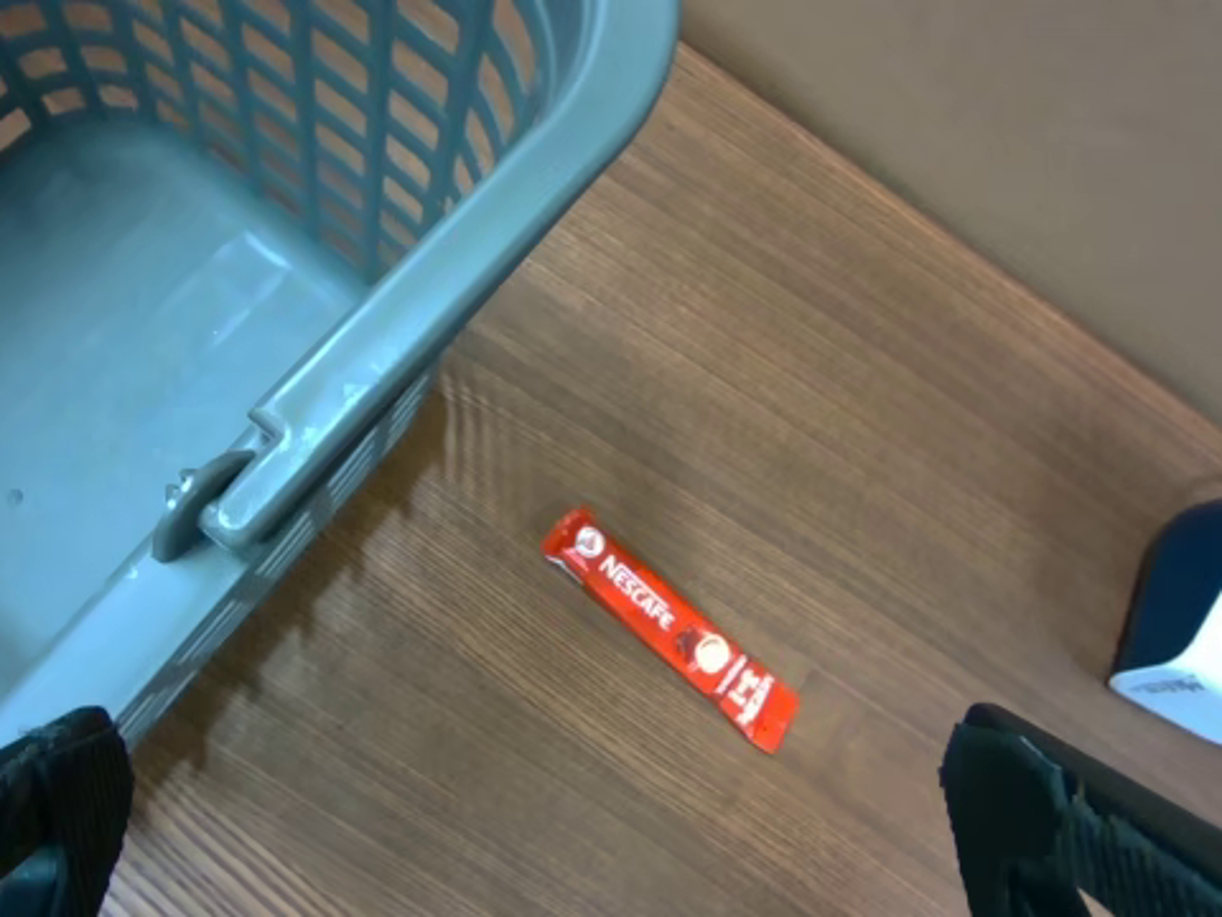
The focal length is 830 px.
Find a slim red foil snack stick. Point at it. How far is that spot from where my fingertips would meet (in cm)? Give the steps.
Where the fingertips would meet: pixel (532, 752), depth ≈ 9.5 cm
Slim red foil snack stick: pixel (757, 701), depth ≈ 42.0 cm
Forward = object depth - fingertip depth = 42.0 - 9.5 = 32.5 cm
Right of the fingertips ≈ 11.1 cm
Down from the fingertips ≈ 8.9 cm
Total distance = √(forward² + right² + down²) = √(32.5² + 11.1² + 8.9²) = 35.5 cm
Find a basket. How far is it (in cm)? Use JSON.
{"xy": [128, 227], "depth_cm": 41.6}
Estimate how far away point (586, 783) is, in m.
0.40
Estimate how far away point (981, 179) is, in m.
0.48
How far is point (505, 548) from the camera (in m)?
0.43
